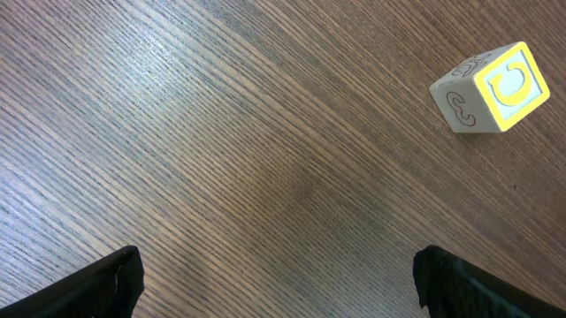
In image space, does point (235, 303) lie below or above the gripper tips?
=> below
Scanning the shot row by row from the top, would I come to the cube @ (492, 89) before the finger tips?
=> yes
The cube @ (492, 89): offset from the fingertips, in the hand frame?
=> 0.092 m to the right; 0.045 m up; 0.055 m forward
